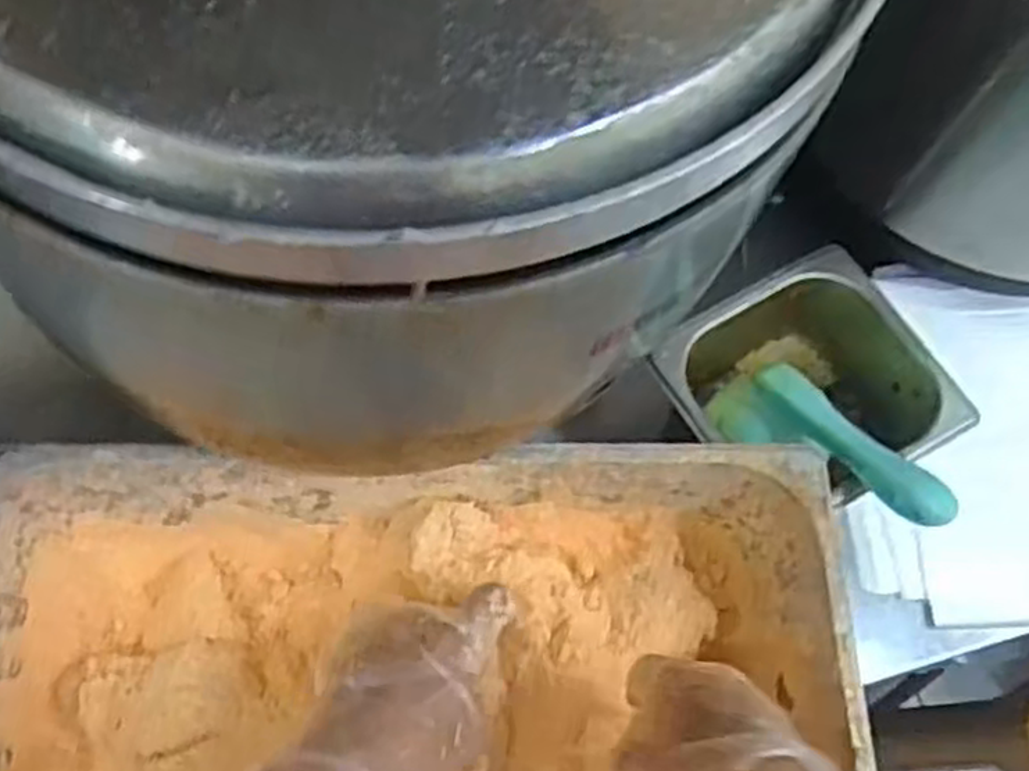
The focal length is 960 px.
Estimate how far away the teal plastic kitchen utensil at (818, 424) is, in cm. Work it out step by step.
Opposite edges: (712, 394), (958, 502)
Physical size ≈ 18.1 cm
Apparent size = √((958 − 712)² + (502 − 394)²) = 269 px
Distance = focal length × physical size ÷ apparent size = 960 × 18.1 ÷ 269 = 64.6 cm
